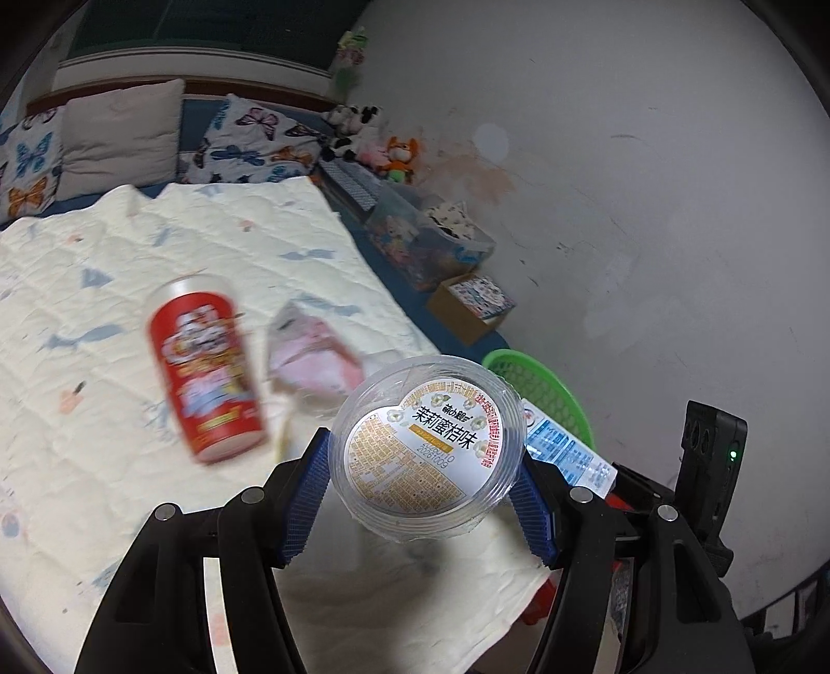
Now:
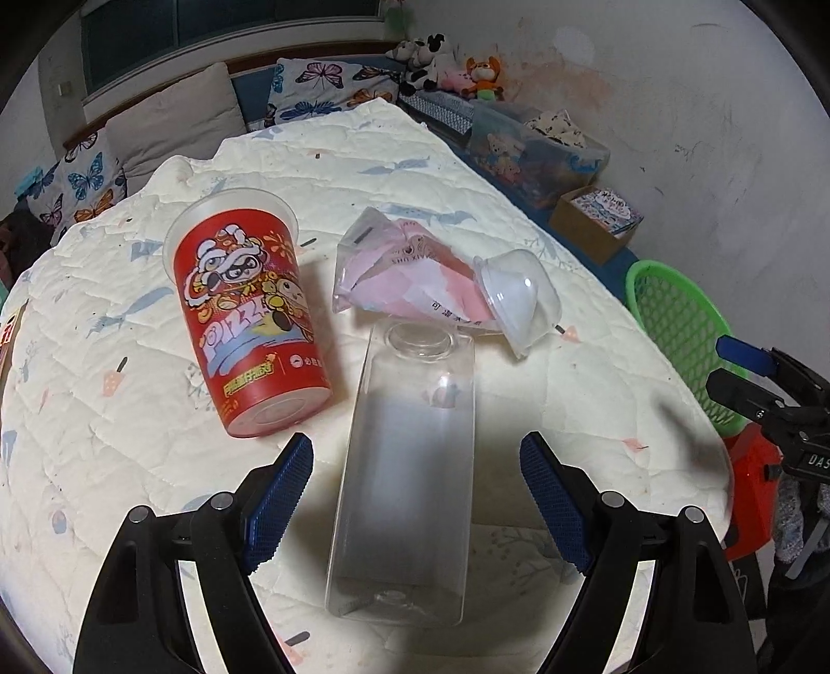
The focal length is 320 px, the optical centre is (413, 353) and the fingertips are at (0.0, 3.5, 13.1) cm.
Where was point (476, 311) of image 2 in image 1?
[359, 392]
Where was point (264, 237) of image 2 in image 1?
[228, 319]
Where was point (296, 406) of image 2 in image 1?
[239, 444]
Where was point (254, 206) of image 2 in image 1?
[221, 291]
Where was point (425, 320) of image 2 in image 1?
[325, 395]
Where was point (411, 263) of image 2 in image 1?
[319, 352]
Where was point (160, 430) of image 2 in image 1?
[119, 450]
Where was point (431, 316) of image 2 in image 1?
[330, 393]
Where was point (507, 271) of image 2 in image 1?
[383, 365]
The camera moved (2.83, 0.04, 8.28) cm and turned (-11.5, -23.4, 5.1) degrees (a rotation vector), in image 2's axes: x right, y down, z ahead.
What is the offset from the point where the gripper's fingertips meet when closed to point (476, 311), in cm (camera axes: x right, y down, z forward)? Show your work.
In image 1: (359, 392)
Lens distortion: too large to triangulate
Estimated depth: about 16.3 cm
Right of the camera = (x - centre x) * depth / focal length = (476 - 413) * 16.3 / 320 = 3.2 cm
Down from the camera = (y - centre y) * depth / focal length = (311 - 353) * 16.3 / 320 = -2.1 cm
Offset = (right, down, depth) - fingertips = (3.2, -2.1, 16.3) - (0.0, 3.5, 13.1) = (3.2, -5.6, 3.2) cm
Between the fingers? no
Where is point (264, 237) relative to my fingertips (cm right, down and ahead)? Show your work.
In image 1: (228, 319)
Lens distortion: too large to triangulate
Estimated depth: about 14.2 cm
Right of the camera: about -7.5 cm
Down from the camera: about -5.9 cm
Offset = (right, down, depth) - fingertips = (-7.5, -5.9, 14.2) - (0.0, 3.5, 13.1) = (-7.5, -9.4, 1.1) cm
Between the fingers? no
